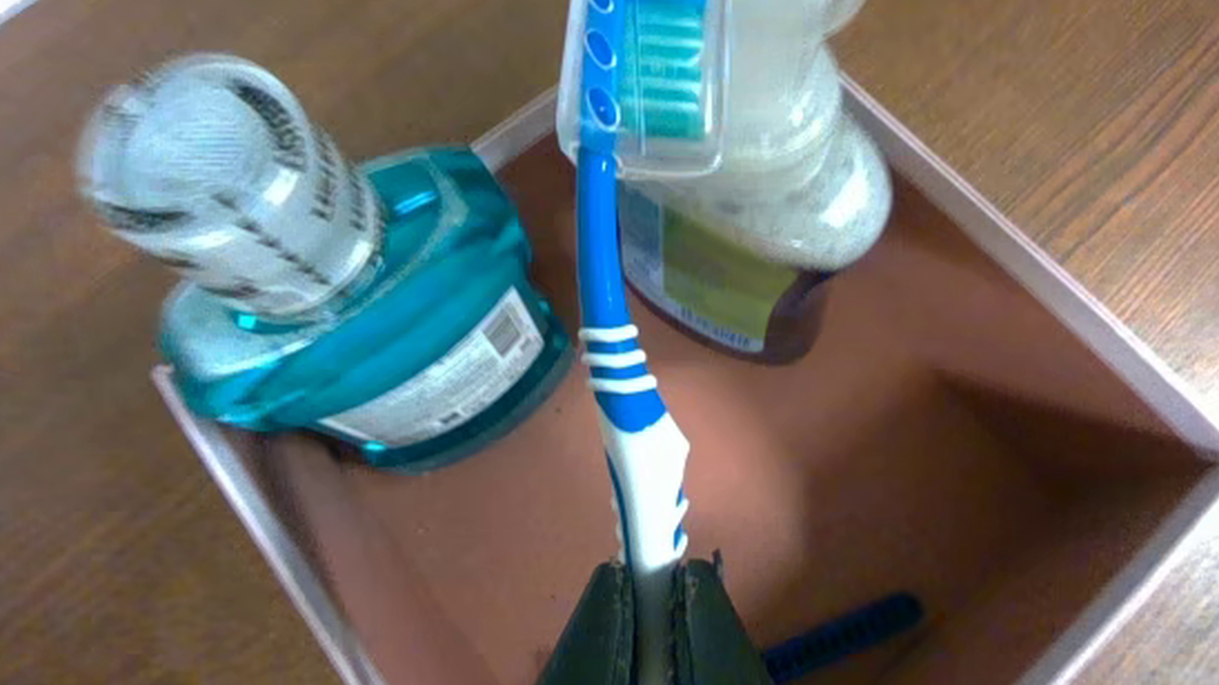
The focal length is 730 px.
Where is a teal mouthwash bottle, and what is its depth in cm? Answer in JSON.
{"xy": [361, 328], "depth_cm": 14.2}
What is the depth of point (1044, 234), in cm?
28.6
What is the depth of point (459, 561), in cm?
25.3
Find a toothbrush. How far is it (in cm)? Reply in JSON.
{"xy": [643, 61], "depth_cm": 10.8}
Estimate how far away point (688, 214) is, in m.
0.18
